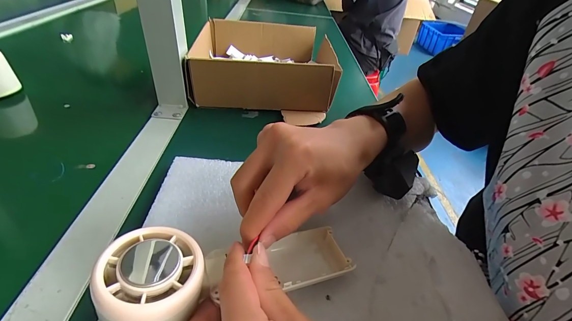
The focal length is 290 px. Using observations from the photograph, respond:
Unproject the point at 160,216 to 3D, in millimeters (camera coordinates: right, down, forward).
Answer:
(-110, 48, 250)

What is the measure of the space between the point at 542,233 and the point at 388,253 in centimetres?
10.9

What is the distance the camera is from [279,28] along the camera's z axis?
54.4cm

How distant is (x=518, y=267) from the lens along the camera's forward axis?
0.214 metres

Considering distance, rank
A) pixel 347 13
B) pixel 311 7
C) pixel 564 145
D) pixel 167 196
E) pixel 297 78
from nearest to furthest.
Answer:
pixel 564 145, pixel 167 196, pixel 297 78, pixel 311 7, pixel 347 13

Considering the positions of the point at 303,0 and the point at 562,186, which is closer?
the point at 562,186

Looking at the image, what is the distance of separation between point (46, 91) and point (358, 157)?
171.8 centimetres

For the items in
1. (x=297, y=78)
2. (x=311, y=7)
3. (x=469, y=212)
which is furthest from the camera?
(x=311, y=7)

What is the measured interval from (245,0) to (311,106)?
0.861 metres

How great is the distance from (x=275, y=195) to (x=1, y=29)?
0.818 meters

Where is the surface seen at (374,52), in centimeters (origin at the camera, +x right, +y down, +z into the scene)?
(40.6, -50.0, 132.2)

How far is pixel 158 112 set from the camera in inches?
15.47

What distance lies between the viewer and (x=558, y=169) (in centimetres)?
20.4

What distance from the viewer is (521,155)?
0.218m

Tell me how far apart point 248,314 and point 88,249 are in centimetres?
17.5

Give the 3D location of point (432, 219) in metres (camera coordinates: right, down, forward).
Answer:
(0.141, 0.056, 0.276)

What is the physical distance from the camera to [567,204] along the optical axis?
0.200 metres

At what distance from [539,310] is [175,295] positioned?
245 mm

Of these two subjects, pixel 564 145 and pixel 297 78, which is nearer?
pixel 564 145

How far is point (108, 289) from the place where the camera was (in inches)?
5.65

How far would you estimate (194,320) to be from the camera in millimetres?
160

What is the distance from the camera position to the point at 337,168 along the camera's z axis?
0.667ft

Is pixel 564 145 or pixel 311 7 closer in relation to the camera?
pixel 564 145
